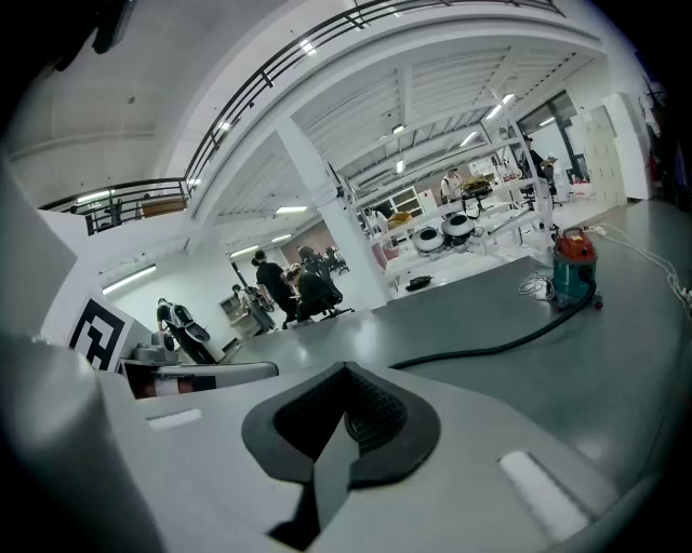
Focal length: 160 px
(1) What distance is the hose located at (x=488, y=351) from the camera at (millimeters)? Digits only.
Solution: 696
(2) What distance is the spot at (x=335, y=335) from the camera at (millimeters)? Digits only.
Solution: 1735
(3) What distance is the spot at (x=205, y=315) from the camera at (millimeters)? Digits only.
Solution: 2898
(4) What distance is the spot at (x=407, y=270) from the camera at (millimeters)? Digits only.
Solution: 1676
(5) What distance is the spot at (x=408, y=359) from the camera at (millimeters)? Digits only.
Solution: 1002
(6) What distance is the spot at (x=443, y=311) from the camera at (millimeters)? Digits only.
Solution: 1229
